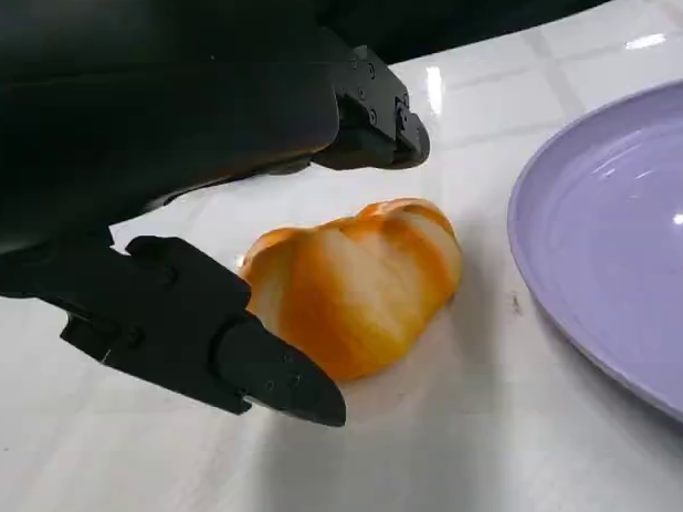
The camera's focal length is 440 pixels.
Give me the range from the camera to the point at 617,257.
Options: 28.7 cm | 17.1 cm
17.1 cm
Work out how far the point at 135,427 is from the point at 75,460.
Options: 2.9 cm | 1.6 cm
2.9 cm
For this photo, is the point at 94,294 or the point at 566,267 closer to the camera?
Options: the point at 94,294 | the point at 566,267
the point at 94,294
